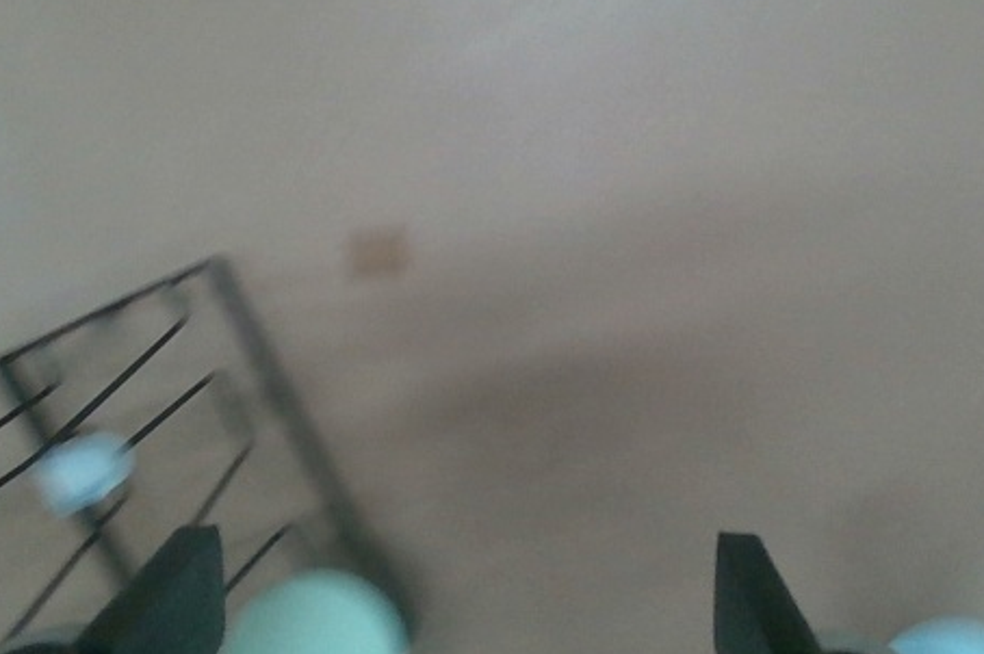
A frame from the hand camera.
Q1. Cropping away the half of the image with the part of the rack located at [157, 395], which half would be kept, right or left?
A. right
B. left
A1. A

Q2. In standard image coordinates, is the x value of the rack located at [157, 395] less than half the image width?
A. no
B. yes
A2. B

